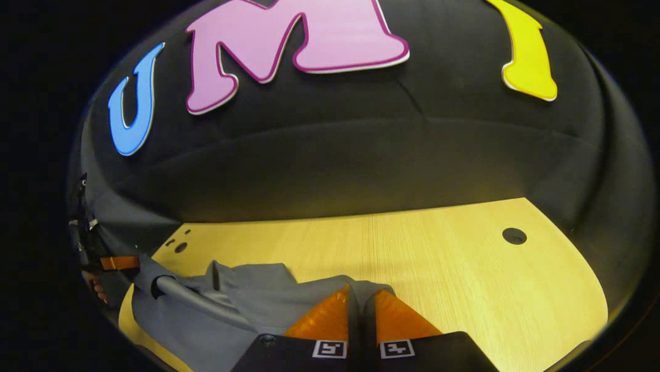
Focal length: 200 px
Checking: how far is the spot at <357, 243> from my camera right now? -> That's 13.9 inches.
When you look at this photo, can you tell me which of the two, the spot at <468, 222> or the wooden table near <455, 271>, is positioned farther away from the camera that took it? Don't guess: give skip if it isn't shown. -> The spot at <468, 222> is deeper.
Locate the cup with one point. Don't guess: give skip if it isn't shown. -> skip
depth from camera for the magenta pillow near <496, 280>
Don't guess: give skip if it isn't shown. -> skip
